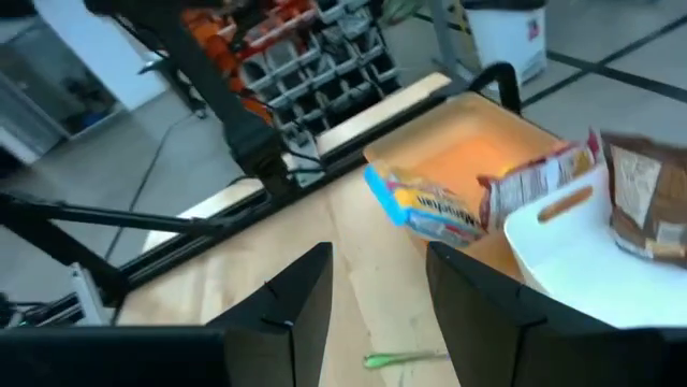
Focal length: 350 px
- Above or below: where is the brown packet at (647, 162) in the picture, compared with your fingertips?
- In the picture, the brown packet at (647, 162) is above the fingertips.
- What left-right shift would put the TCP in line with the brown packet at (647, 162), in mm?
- It comes to 217 millimeters to the right.
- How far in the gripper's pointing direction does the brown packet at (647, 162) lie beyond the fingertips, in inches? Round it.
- That'd be 6 inches.
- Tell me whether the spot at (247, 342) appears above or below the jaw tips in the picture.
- The spot at (247, 342) appears below the jaw tips in the picture.
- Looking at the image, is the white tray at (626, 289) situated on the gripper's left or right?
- Right, as far as I can tell.
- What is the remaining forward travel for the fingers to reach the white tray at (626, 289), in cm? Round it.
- 15 centimeters along the approach axis.
